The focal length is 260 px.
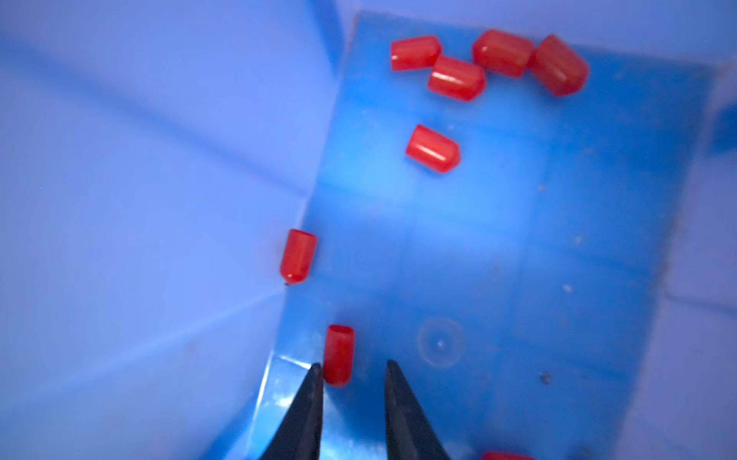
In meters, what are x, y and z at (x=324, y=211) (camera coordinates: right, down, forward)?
(-0.013, -0.007, 0.105)

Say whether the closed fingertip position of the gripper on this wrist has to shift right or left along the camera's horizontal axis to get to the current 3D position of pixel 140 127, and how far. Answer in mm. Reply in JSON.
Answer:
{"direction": "left", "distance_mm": 37}

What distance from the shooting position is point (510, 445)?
91 mm

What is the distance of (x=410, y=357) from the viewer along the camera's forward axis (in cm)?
9.8

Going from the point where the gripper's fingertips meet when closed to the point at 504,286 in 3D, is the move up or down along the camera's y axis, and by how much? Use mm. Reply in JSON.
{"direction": "up", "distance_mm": 31}

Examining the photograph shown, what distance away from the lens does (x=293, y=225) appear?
0.327 ft

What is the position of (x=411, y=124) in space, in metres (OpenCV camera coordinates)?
(0.021, -0.039, 0.101)

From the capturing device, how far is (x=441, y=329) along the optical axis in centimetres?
9.7

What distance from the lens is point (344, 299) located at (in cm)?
10.3

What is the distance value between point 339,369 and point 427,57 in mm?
113

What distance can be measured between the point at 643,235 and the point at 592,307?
2.8 cm

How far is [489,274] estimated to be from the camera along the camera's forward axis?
9.6cm

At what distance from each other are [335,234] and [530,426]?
94 millimetres

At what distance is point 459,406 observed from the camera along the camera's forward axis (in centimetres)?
9.4

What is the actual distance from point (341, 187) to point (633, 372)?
11.6cm

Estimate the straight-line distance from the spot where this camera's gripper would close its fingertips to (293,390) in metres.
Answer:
0.03

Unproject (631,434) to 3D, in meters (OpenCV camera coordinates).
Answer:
(0.087, 0.061, 0.082)

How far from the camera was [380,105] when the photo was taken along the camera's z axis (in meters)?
0.10

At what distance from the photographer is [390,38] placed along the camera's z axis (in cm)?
10.3

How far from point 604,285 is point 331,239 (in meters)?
0.10

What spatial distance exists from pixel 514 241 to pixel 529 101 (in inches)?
1.90

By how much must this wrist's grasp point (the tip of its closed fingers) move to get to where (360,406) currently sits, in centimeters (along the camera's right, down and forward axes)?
(0.1, 1.3, 0.4)
